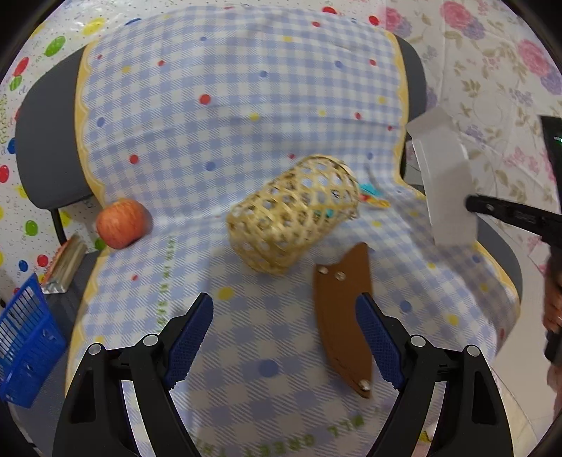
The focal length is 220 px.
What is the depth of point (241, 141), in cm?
28.4
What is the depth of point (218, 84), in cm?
22.3
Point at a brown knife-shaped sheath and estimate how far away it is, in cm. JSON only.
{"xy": [338, 283], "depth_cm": 18.1}
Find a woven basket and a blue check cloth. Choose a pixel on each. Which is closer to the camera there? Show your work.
Woven basket: pixel (272, 227), depth ≈ 15.8 cm
Blue check cloth: pixel (295, 84), depth ≈ 26.1 cm
Compare the depths: 15.8 < 26.1
Answer: woven basket
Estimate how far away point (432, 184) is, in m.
0.220
